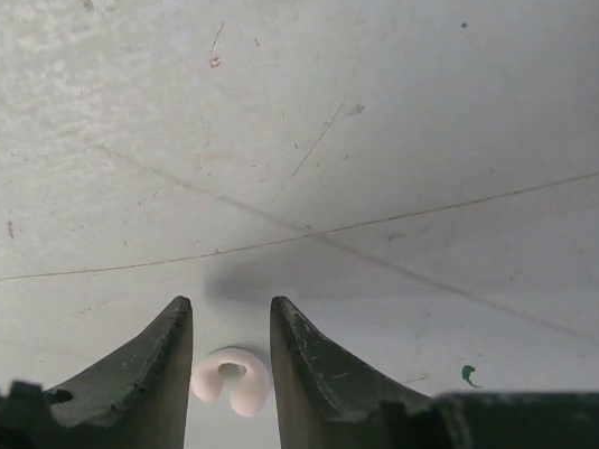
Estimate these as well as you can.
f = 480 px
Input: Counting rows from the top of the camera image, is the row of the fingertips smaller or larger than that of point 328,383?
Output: smaller
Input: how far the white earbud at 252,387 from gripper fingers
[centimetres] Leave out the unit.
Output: 5
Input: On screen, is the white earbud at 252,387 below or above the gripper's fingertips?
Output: below
